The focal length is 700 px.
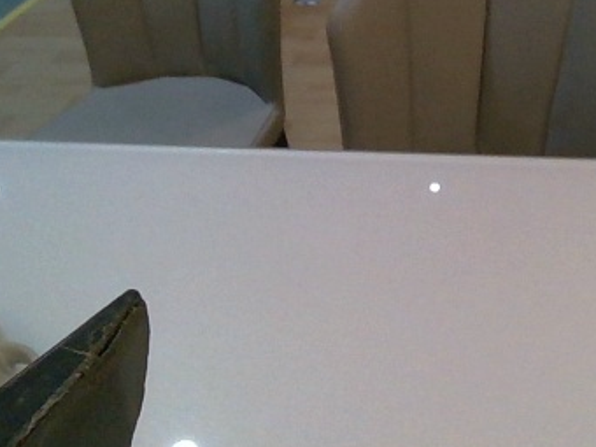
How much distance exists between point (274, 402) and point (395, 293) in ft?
0.489

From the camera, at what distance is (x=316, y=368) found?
21.80 inches

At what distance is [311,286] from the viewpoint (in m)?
0.631

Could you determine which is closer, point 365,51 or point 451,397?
point 451,397

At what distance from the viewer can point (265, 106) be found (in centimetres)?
145.9

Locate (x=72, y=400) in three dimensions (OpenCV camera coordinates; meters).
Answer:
(-0.025, 0.020, 0.083)

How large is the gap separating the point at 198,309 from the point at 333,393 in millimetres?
151

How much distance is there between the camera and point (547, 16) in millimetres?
980

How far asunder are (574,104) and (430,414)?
26.61 inches

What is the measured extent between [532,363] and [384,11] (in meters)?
0.628

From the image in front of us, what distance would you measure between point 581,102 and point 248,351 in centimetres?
69.2

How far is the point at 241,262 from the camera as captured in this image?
2.181ft

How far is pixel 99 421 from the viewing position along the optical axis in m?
0.089

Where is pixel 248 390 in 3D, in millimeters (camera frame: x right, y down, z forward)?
(-36, 124, 544)

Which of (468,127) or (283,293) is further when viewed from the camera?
(468,127)

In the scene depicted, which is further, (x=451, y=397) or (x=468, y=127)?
(x=468, y=127)

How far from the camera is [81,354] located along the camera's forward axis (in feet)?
0.289

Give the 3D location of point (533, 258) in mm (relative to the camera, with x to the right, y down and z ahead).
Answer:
(219, 33, 634)

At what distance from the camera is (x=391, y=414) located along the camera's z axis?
1.680 feet

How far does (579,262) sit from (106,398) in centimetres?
60.3

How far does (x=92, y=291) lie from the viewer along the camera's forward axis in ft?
2.122
